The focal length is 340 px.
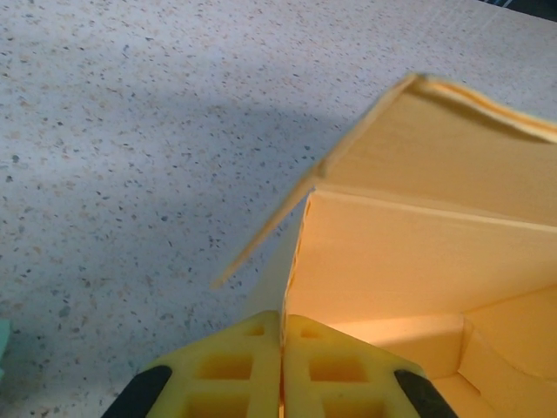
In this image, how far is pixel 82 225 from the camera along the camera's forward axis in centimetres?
16.9

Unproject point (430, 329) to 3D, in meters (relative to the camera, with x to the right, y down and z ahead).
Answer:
(0.075, 0.059, 0.165)

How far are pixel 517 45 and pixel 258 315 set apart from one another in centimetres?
52.2

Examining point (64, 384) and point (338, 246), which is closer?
point (338, 246)

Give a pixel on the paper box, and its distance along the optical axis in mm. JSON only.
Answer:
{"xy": [418, 252], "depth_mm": 108}

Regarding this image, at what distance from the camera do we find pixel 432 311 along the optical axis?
0.518ft

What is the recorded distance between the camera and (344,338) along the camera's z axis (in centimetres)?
7.5

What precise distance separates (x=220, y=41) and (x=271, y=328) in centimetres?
24.0

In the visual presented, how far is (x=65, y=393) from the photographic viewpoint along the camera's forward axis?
0.456ft

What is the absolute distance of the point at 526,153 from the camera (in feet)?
0.255

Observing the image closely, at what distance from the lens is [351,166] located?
0.073 m

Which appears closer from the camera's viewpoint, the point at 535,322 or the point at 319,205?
the point at 319,205

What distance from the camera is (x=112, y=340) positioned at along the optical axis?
0.152 metres

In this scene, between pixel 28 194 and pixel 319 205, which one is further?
pixel 28 194

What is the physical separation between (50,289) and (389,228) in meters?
0.150

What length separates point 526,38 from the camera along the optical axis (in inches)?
17.75

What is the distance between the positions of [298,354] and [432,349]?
0.134m

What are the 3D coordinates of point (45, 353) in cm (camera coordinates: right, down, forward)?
(-9.9, 6.2, 14.2)
